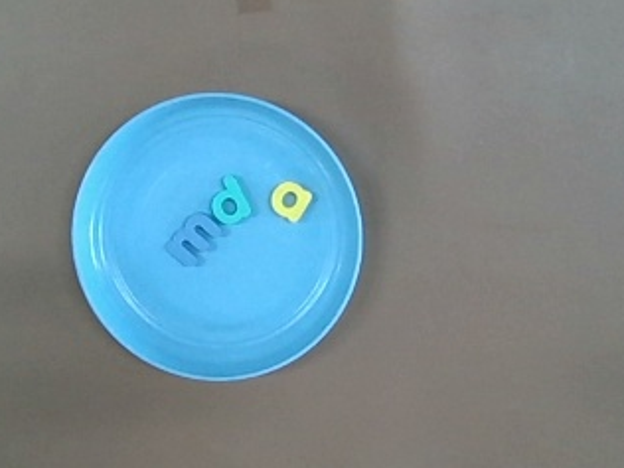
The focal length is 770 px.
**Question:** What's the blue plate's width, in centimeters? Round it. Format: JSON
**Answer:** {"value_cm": 20}

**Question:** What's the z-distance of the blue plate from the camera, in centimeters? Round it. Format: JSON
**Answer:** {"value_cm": 54}

